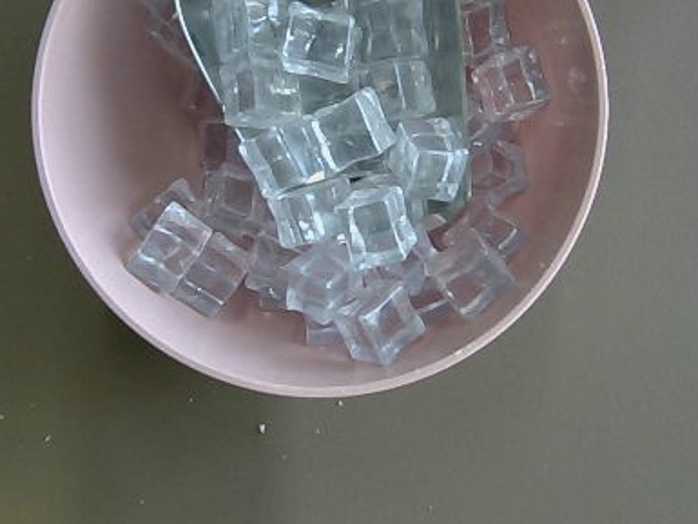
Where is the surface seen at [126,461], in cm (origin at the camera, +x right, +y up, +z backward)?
(-10.2, -9.1, -39.0)

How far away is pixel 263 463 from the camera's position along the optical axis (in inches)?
15.27

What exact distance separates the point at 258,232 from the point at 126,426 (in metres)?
0.12

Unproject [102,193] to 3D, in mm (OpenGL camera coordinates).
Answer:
(-94, 26, -321)

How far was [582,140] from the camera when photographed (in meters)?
0.30

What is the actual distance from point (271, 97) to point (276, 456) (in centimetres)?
17.3

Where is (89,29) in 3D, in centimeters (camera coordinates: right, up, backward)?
(-9.6, 8.6, -30.8)

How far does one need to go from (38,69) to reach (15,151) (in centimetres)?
11.1

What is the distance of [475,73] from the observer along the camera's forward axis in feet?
1.10

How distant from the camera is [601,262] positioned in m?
0.38

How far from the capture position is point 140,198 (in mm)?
345

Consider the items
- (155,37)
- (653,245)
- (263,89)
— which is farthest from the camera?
(653,245)

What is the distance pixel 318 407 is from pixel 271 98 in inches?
6.05

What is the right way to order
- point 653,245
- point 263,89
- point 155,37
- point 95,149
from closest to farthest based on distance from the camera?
point 263,89 → point 95,149 → point 155,37 → point 653,245

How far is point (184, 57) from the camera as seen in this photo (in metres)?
0.35

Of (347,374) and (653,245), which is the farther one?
(653,245)

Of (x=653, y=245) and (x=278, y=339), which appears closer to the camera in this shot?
(x=278, y=339)

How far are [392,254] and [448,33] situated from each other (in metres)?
0.08

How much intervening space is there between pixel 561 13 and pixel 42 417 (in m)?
0.29

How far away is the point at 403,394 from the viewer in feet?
1.26

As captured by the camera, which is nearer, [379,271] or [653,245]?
[379,271]

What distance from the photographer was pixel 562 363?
1.255ft

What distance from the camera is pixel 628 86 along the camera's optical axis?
379 mm
